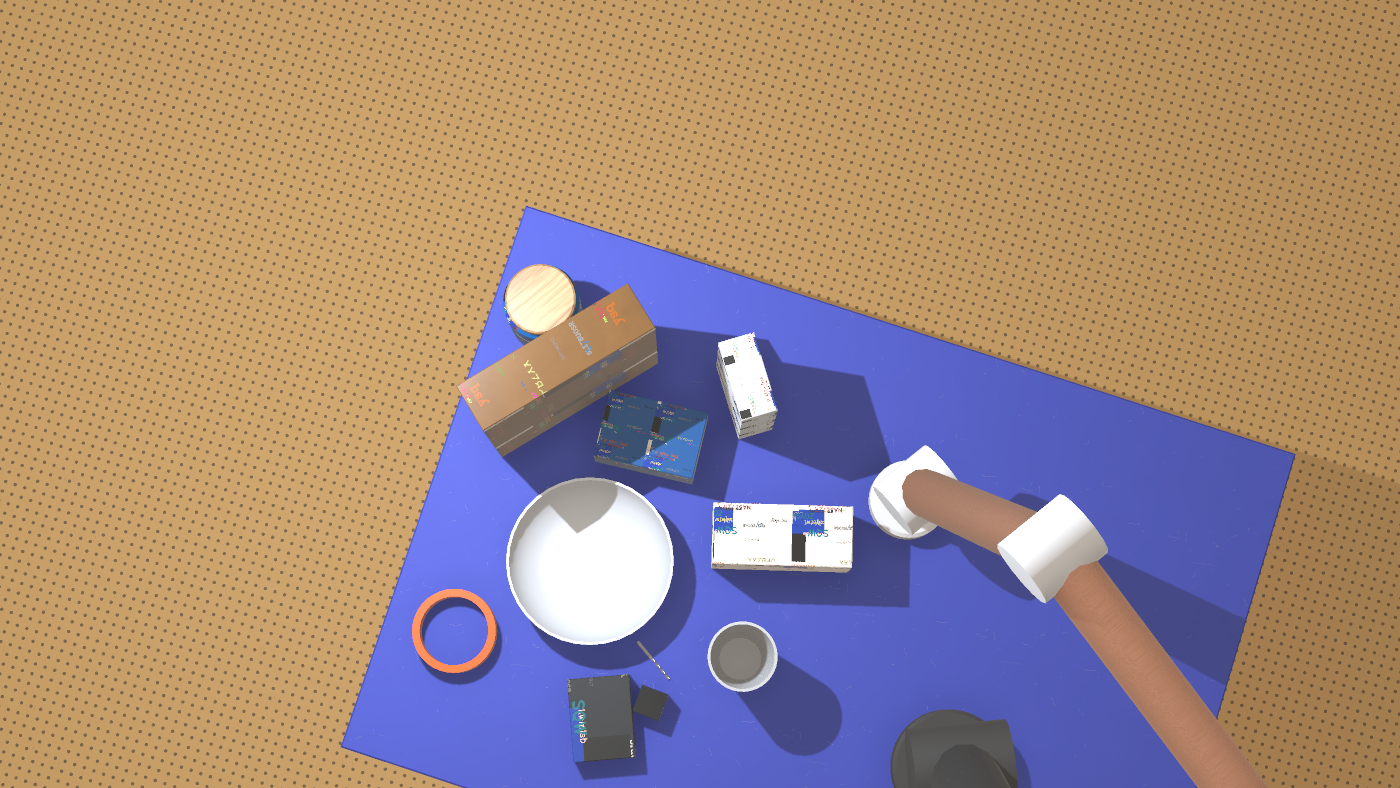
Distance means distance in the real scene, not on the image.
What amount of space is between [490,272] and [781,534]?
0.90 m

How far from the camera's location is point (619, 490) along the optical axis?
2.72 metres

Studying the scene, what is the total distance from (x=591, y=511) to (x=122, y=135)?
1.09 meters

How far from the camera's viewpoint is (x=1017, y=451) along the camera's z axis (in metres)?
2.77

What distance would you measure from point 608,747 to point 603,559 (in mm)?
210

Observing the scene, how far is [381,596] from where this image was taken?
3.35 meters

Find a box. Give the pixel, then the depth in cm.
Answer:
(601,718), 269.7 cm

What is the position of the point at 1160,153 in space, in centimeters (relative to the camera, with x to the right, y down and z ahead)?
(64.5, -33.7, 343.6)

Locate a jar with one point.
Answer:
(539, 300)

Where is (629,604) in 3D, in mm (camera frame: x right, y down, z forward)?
(-79, 235, 2731)

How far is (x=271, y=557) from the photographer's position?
11.008 feet

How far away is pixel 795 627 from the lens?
2742 millimetres

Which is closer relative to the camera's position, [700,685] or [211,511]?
[700,685]

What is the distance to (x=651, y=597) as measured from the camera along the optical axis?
8.918ft

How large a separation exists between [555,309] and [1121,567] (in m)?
0.70

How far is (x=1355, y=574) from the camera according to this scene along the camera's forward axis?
3361 mm

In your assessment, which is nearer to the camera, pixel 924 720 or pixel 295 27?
pixel 924 720

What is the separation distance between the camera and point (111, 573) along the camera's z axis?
3351 millimetres
